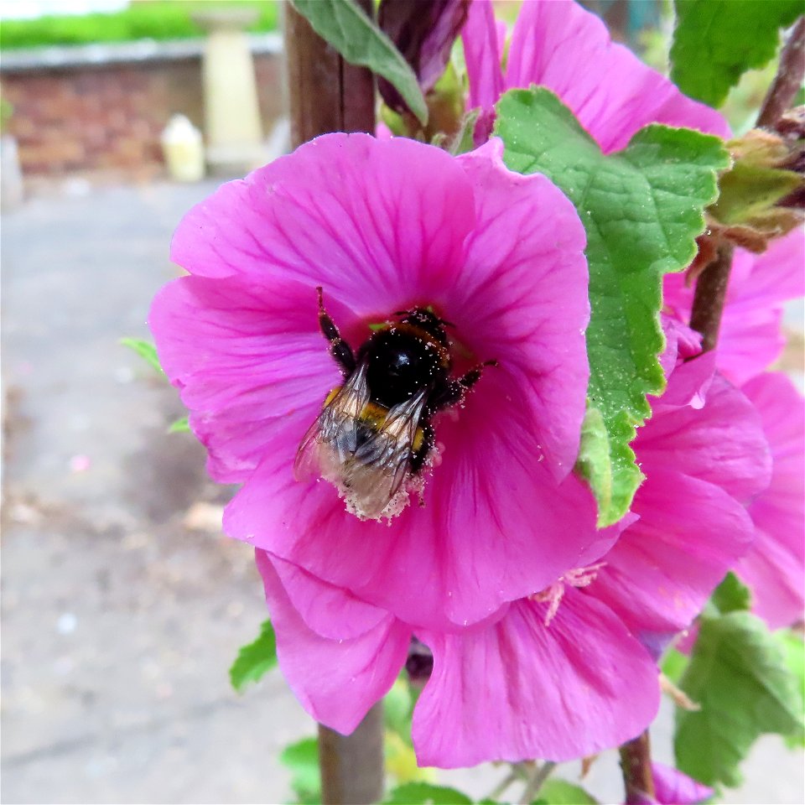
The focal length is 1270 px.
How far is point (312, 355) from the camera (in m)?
0.141
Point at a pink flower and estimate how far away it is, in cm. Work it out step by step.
Pixel: (563, 623)
Edges: (337, 728), (765, 472)
Apparent span = sqrt((765 - 337)**2 + (728 - 472)**2) = 499 px
Real span ~ 5.2 cm
Depth = focal length * real span / apparent span = 1270 * 5.2 / 499 = 13.2 cm
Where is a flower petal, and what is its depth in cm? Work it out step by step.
Pixel: (529, 296)
Edges: (496, 137), (564, 475)
Apparent span = sqrt((564 - 496)**2 + (475 - 137)**2) = 345 px
Real span ~ 3.0 cm
Depth = focal length * real span / apparent span = 1270 * 3.0 / 345 = 11.0 cm
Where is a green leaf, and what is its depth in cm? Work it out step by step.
Pixel: (620, 258)
Edges: (553, 94), (626, 510)
Apparent span = sqrt((626 - 553)**2 + (510 - 94)**2) = 422 px
Real span ~ 3.8 cm
Depth = focal length * real span / apparent span = 1270 * 3.8 / 422 = 11.4 cm
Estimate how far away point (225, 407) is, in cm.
12.9
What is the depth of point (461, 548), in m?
0.129
